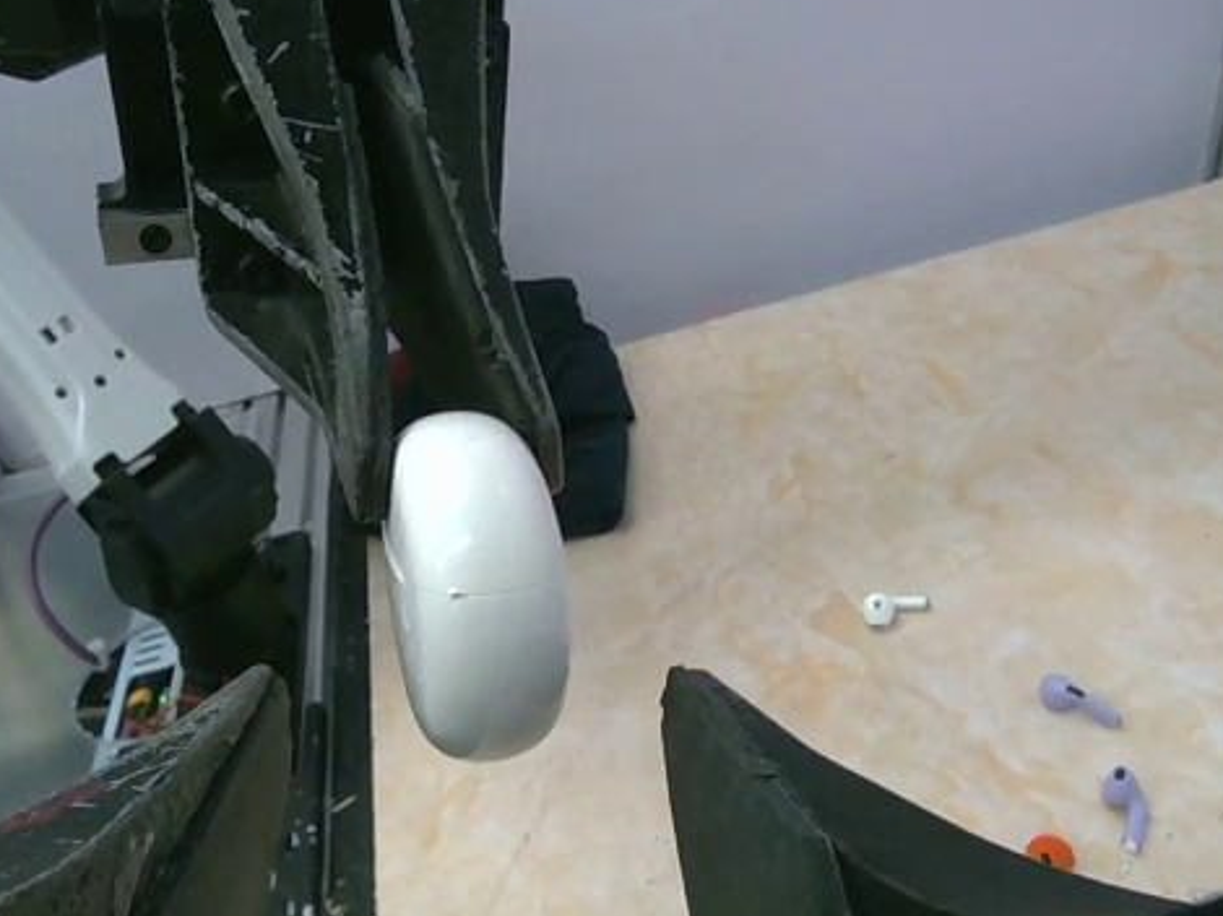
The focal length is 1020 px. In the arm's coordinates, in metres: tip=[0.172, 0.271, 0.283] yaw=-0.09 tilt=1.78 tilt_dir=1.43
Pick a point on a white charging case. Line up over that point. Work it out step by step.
White charging case: pixel (472, 539)
Going straight down, the gripper lands at: (484, 687)
Error right in the image ≈ 0.005 m
Error up in the image ≈ -0.007 m (measured parallel to the ground, though from here the point appears above the landing spot)
Image right, in the arm's axes = (cos(yaw), sin(yaw)) = (cos(-0.09), sin(-0.09)) = (0.996, -0.090)
Image up, in the arm's axes = (-sin(yaw), cos(yaw)) = (0.090, 0.996)
Move = error right × image right + error up × image up = 0.005 × (0.996, -0.090) + (-0.007) × (0.090, 0.996) = (0.004, -0.007) m
Target = tip + move = (0.172, 0.271) + (0.004, -0.007) = (0.176, 0.264) m
Length of the move = √(0.004² + (-0.007)²) = 0.008 m
Lined up already (within 0.02 m)? 0.008 < 0.02, so yes
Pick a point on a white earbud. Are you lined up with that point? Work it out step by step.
White earbud: pixel (883, 607)
Going straight down, the gripper lands at: (484, 687)
Error right in the image ≈ 0.140 m
Error up in the image ≈ 0.266 m
Image right, in the arm's axes = (cos(yaw), sin(yaw)) = (cos(-0.09), sin(-0.09)) = (0.996, -0.090)
Image up, in the arm's axes = (-sin(yaw), cos(yaw)) = (0.090, 0.996)
Move = error right × image right + error up × image up = 0.140 × (0.996, -0.090) + 0.266 × (0.090, 0.996) = (0.163, 0.252) m
Target = tip + move = (0.172, 0.271) + (0.163, 0.252) = (0.335, 0.523) m
Length of the move = √(0.163² + 0.252²) = 0.300 m
Lined up (within 0.02 m)? 0.300 ≥ 0.02, so no
